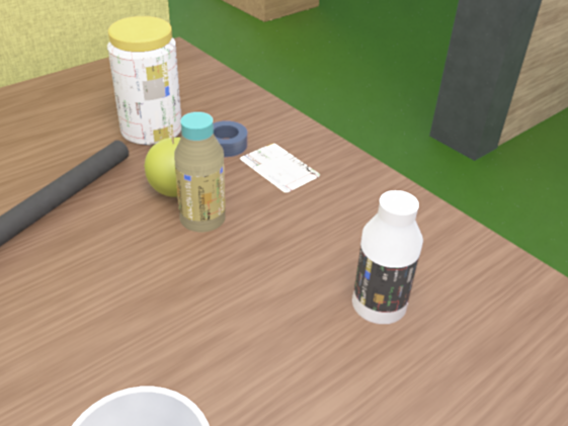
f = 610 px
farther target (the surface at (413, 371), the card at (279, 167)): The card at (279, 167)
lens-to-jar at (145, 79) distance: 68.4 centimetres
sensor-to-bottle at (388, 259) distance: 49.2 centimetres
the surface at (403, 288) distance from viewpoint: 51.7 centimetres
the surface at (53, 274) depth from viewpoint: 57.2 centimetres
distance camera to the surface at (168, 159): 62.9 centimetres
